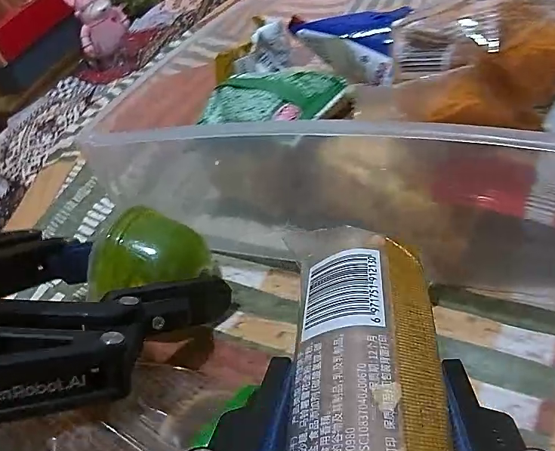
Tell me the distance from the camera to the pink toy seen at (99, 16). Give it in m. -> 0.989
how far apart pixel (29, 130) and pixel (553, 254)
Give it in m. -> 0.920
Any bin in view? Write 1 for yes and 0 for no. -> 1
